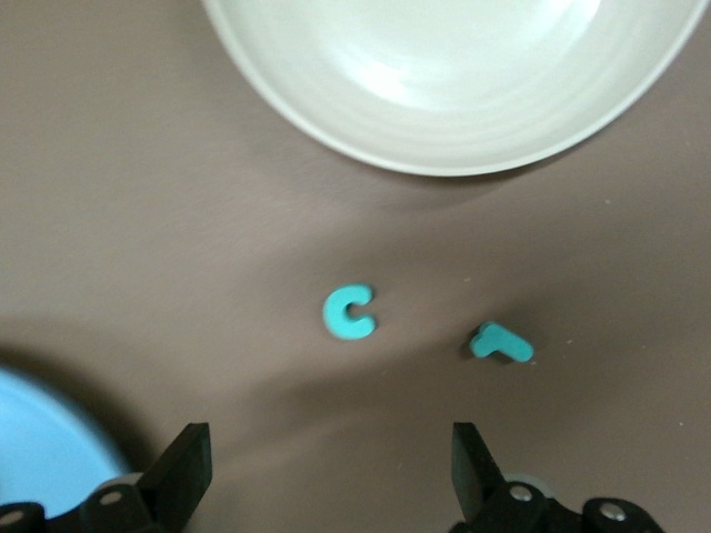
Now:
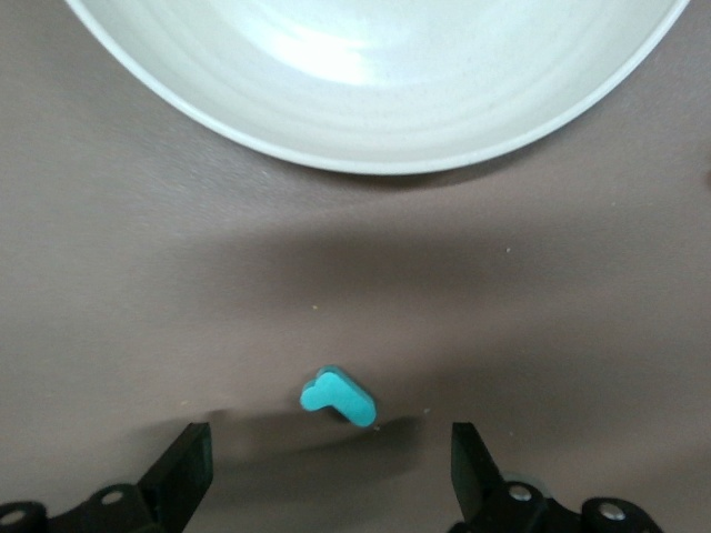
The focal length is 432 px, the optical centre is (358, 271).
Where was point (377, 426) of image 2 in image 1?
[533, 361]
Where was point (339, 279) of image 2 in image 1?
[480, 253]
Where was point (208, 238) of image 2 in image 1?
[378, 246]
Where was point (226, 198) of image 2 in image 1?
[385, 214]
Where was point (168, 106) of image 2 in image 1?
[332, 158]
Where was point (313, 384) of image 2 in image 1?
[480, 337]
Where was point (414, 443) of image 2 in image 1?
[566, 368]
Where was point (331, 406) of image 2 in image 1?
[497, 351]
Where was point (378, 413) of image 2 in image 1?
[534, 349]
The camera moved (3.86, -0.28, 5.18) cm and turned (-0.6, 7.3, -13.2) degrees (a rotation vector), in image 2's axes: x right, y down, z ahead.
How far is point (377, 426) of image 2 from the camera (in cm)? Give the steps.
Same point in image 1: (533, 361)
Lens distortion: small
Without the rotation = (533, 361) rotated by (0.6, -7.3, 13.2) degrees = (449, 383)
Disparity in x = 449 - 377 = 72 px
Pixels from centre = 449 - 358 = 91 px
Depth = (focal length · move right - pixels from centre · move ahead) / disparity = (432 · 3.86 - 91 · 5.18) / 72 = (1667.52 - 471.38) / 72 = 1196.14 / 72 = 16.6 cm
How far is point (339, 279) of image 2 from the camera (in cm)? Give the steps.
Same point in image 1: (480, 253)
Lens distortion: small
Without the rotation = (480, 253) rotated by (0.6, -7.3, 13.2) degrees = (424, 270)
Disparity in x = 424 - 339 = 85 px
Pixels from centre = 424 - 358 = 66 px
Depth = (focal length · move right - pixels from centre · move ahead) / disparity = (432 · 3.86 - 66 · 5.18) / 85 = (1667.52 - 341.88) / 85 = 1325.64 / 85 = 15.6 cm
